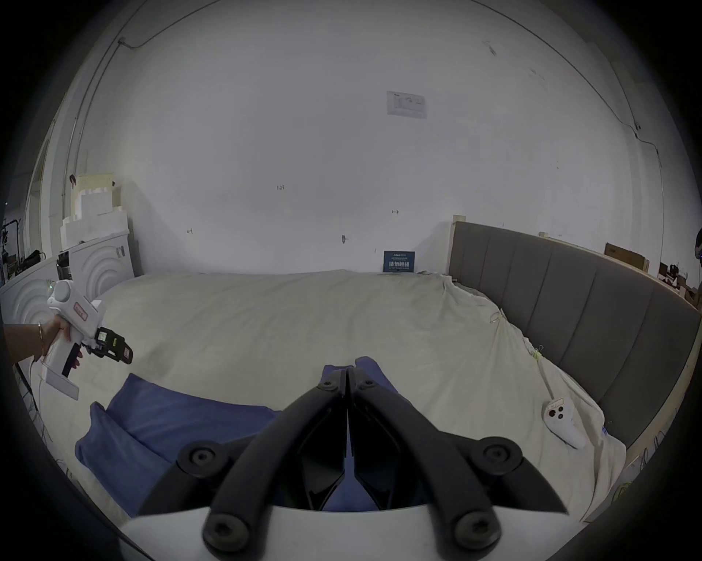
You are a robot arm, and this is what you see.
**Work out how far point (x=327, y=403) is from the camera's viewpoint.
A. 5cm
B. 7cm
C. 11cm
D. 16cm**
B.

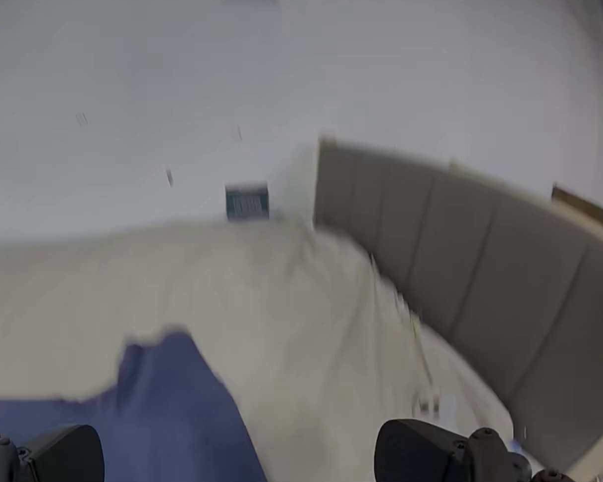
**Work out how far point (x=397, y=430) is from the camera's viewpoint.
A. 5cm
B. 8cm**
B.

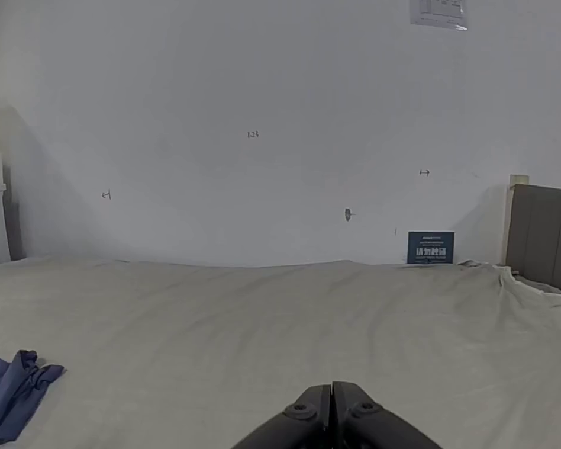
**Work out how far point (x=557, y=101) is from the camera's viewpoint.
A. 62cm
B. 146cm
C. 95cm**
C.

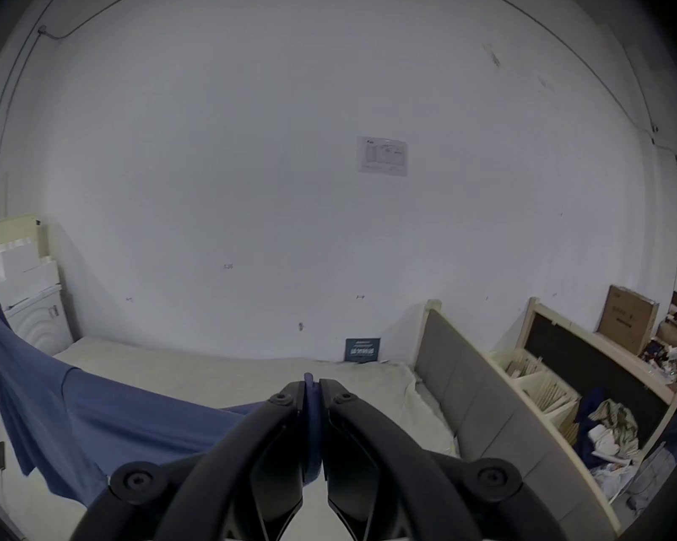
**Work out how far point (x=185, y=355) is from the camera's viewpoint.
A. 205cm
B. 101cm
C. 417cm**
B.

